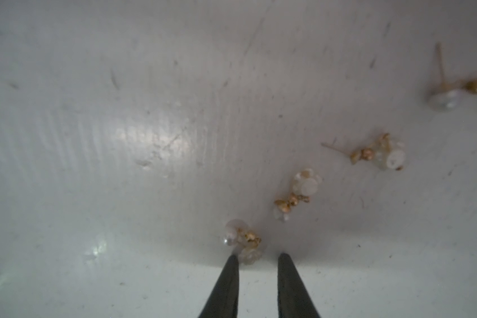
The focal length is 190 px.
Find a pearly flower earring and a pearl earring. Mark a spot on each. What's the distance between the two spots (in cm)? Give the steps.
Pearly flower earring: pixel (239, 236), depth ≈ 8.6 cm
Pearl earring: pixel (306, 181), depth ≈ 7.5 cm
Offset across the image ≈ 3.7 cm
Depth offset = 8.6 - 7.5 = 1.1 cm
Total distance = √(offset across the image² + depth offset²) = √(3.7² + 1.1²) = 3.9 cm
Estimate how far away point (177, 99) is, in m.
0.06
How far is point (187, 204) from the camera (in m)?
0.08
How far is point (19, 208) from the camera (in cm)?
7.5
